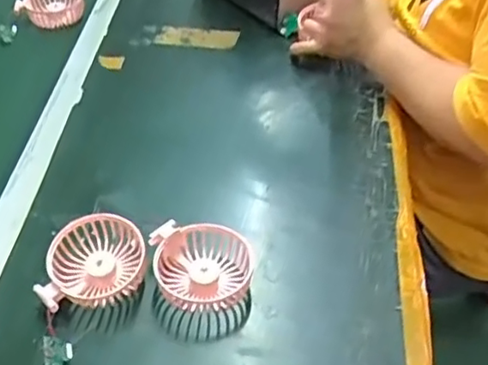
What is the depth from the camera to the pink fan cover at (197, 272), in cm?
56.2
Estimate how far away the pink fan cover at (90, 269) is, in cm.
56.3
